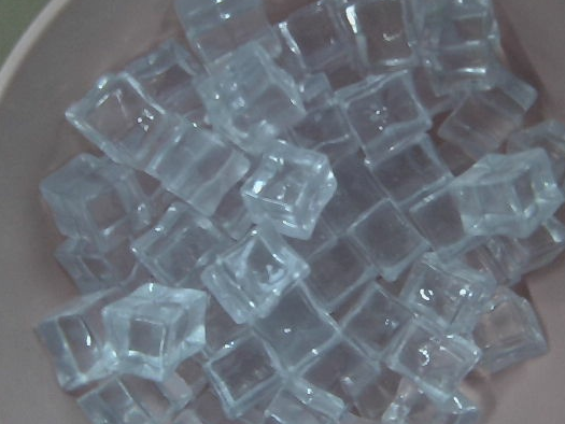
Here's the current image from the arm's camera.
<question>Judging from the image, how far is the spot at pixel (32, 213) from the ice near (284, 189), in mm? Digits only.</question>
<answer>74</answer>
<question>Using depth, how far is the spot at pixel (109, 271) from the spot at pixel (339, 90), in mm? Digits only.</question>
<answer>93</answer>
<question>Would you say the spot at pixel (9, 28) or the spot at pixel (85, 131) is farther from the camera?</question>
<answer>spot at pixel (9, 28)</answer>
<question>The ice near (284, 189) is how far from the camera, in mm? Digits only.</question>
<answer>157</answer>
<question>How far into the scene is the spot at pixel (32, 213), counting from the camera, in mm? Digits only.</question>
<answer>149</answer>
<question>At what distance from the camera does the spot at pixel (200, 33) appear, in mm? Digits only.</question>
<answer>149</answer>
